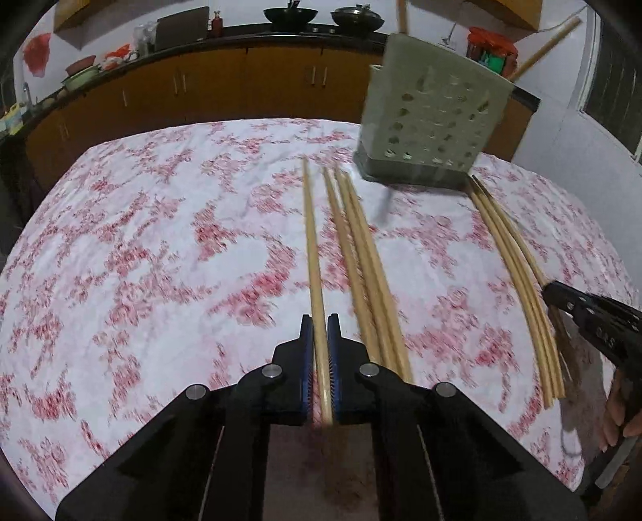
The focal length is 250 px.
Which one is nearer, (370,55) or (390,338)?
(390,338)

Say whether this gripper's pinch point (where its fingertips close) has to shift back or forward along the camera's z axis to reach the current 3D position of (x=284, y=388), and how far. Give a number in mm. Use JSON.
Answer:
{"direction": "back", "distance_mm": 58}

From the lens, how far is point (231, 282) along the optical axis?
0.477 feet

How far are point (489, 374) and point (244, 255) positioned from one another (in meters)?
0.18

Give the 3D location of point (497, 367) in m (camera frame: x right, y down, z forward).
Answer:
(0.118, 0.072, 0.122)

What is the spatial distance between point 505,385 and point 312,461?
0.13 metres

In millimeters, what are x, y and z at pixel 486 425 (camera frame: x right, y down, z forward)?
(47, 47, 46)

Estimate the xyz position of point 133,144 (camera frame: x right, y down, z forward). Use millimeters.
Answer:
(-277, -171, 259)

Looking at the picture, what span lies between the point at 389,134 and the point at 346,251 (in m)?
0.12

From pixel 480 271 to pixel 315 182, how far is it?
0.16 metres

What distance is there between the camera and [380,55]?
36.97 inches

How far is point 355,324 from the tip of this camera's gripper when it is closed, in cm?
2.1

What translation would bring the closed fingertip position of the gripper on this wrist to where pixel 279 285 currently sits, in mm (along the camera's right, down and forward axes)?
(-24, -19, 17)

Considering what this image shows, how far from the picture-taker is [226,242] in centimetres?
16.4

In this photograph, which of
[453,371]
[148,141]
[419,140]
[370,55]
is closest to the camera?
[453,371]

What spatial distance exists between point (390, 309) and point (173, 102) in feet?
5.10

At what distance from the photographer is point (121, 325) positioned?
0.11m

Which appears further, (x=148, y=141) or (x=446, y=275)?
(x=148, y=141)

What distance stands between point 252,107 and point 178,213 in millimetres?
1289

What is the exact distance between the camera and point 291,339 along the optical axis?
0.13 metres

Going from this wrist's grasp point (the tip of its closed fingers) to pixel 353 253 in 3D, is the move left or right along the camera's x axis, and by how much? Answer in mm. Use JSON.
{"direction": "right", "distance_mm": 23}

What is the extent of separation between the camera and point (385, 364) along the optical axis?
12.1cm

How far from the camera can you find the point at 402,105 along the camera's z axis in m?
0.17

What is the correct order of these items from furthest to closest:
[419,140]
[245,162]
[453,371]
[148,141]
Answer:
[148,141] > [245,162] > [419,140] > [453,371]

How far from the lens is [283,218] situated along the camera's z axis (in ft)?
0.60

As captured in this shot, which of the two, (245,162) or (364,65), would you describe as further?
(364,65)

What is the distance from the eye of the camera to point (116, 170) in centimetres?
21.5
